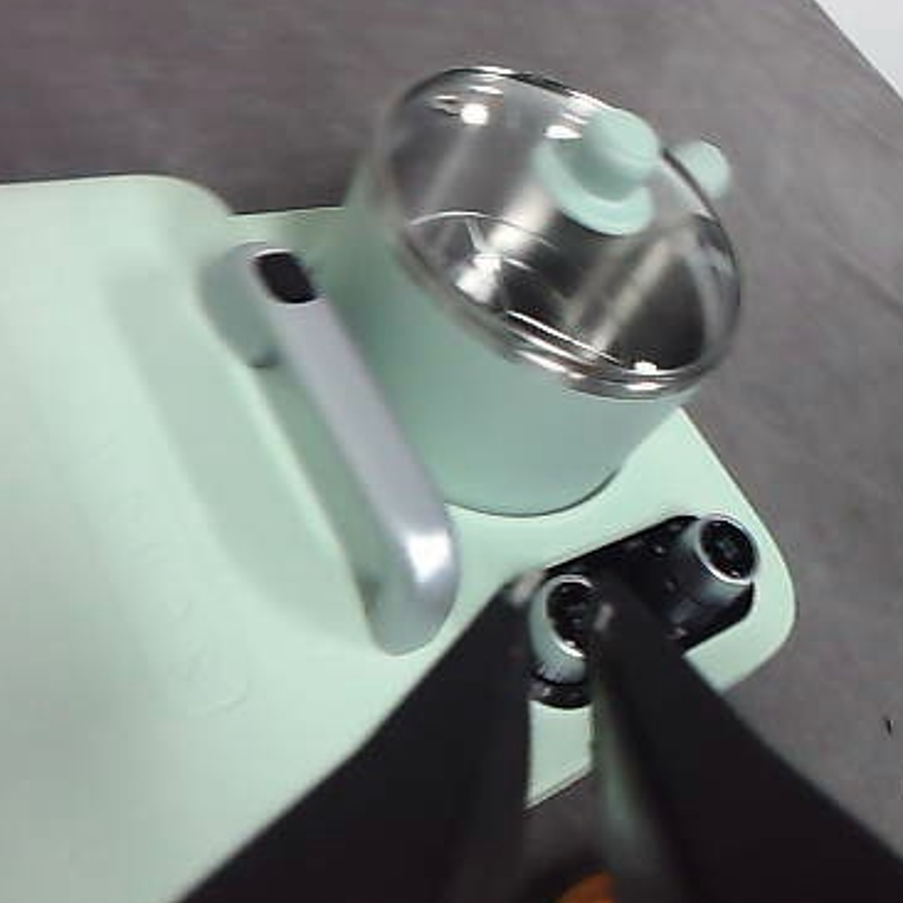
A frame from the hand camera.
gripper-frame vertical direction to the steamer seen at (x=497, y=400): down
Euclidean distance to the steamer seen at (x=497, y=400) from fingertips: 26.0 centimetres
